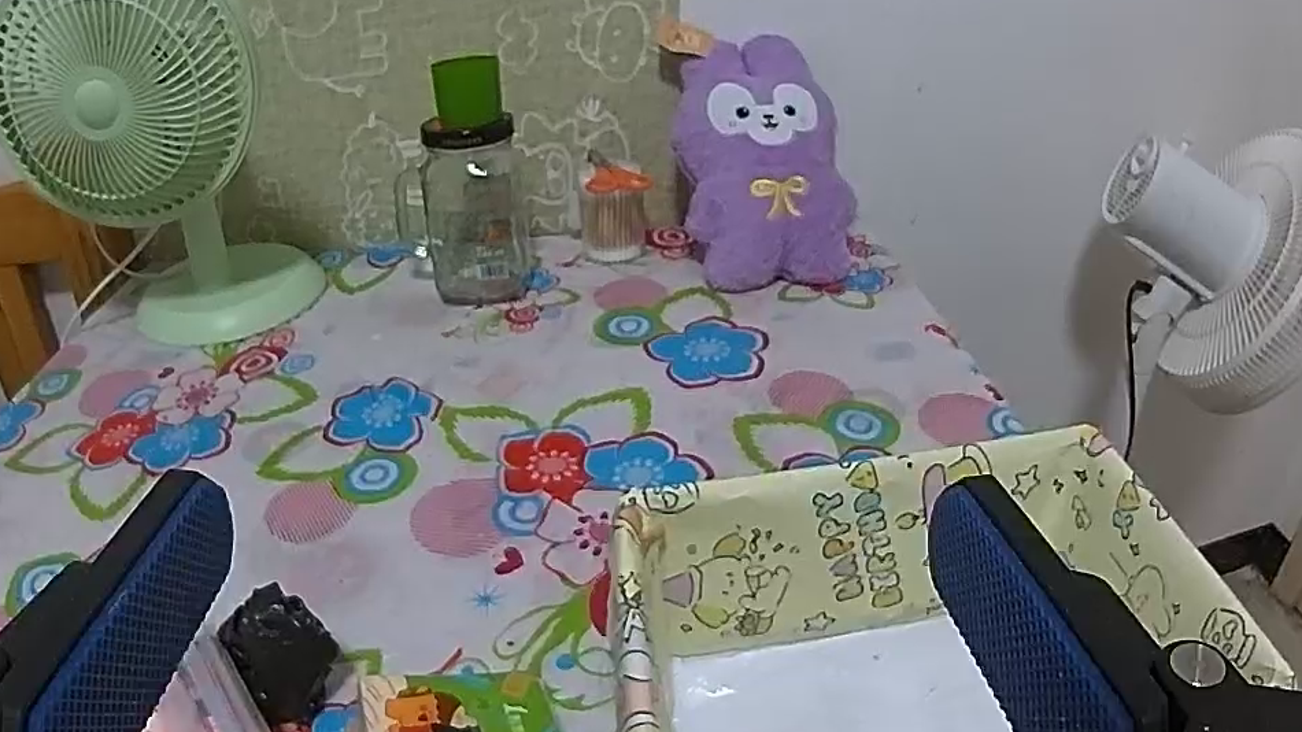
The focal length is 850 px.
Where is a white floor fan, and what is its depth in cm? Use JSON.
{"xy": [1258, 250], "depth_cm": 59.4}
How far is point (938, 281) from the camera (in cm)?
82.4
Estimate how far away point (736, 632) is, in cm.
30.6
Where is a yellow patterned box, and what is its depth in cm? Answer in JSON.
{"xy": [802, 554], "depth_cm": 29.4}
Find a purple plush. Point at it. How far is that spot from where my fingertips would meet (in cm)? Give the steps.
Where the fingertips would meet: at (586, 474), depth ≈ 12.9 cm
Purple plush: at (757, 126), depth ≈ 65.8 cm
Forward = object depth − fingertip depth = 65.8 − 12.9 = 52.9 cm
Right of the fingertips ≈ 14.0 cm
Down from the fingertips ≈ -12.8 cm
Straight-line distance = √(forward² + right² + down²) = √(52.9² + 14.0² + (-12.8)²) = 56.2 cm
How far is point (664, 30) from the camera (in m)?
0.722
